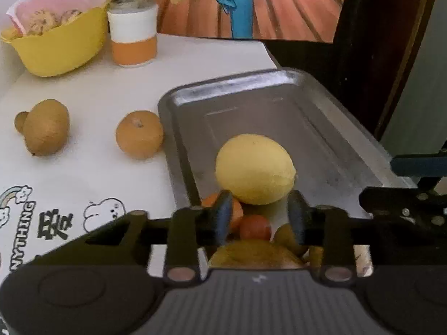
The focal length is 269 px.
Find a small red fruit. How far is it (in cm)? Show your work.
Location: (255, 228)
Edges: (239, 226), (271, 228)
Size in the image = sqrt((271 - 239)^2 + (228 - 226)^2) = 32 px
Physical size: about 2.4 cm
Distance = focal length * physical size / size in the image = 269 * 2.4 / 32 = 20.2 cm
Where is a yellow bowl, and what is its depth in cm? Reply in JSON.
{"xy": [57, 45], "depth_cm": 29.2}
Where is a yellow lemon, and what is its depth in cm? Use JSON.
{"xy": [256, 169], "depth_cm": 19.5}
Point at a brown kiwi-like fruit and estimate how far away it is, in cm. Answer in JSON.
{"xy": [46, 127], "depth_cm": 20.5}
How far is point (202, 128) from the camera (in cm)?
29.1
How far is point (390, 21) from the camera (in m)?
0.746
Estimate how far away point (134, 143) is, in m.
0.229
